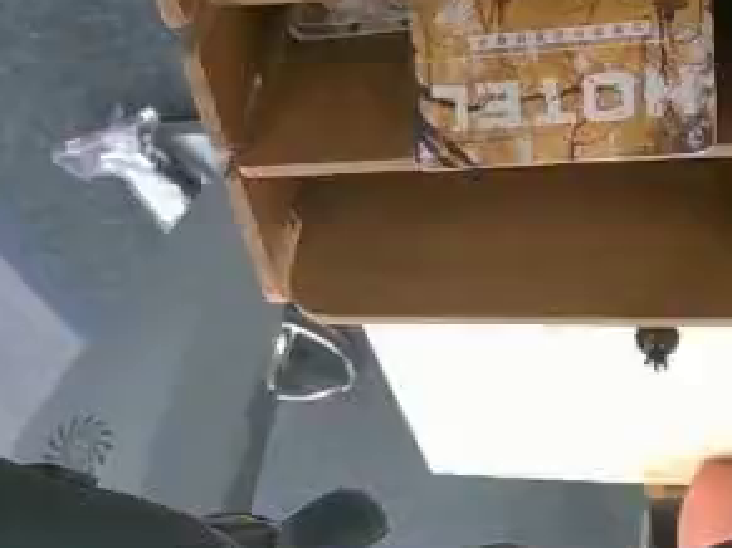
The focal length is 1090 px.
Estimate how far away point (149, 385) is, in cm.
140.0
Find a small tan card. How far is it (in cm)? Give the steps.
Location: (564, 71)
Opposite edges: (420, 83), (712, 68)
Size in the image = sqrt((712 - 420)**2 + (83 - 68)**2) = 292 px
Real size ~ 5.1 cm
Depth = focal length * real size / size in the image = 1090 * 5.1 / 292 = 19.0 cm
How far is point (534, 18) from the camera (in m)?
0.189
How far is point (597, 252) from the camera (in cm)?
21.0
